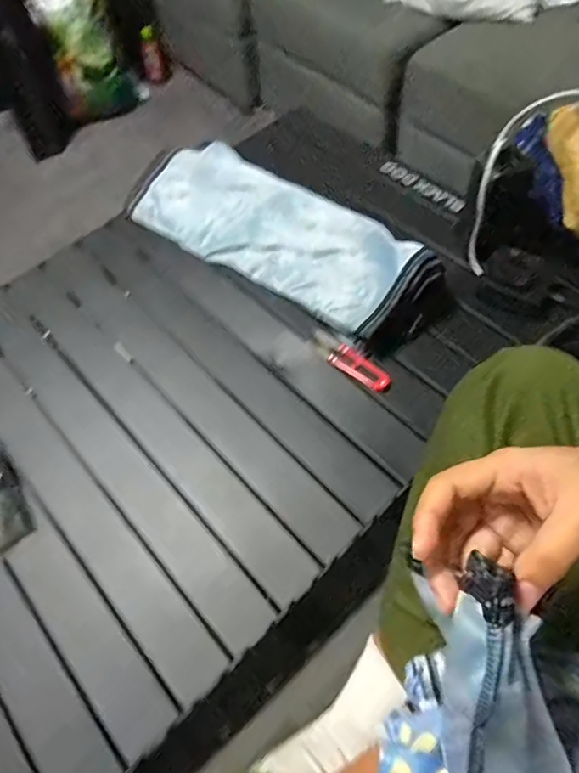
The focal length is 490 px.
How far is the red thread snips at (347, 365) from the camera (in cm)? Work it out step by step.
Edge pixels: (312, 337), (390, 386)
Real size ~ 11.2 cm
Size in pixels = sqrt((390 - 312)**2 + (386 - 337)**2) = 92 px
Distance = focal length * real size / size in pixels = 490 * 11.2 / 92 = 59.7 cm
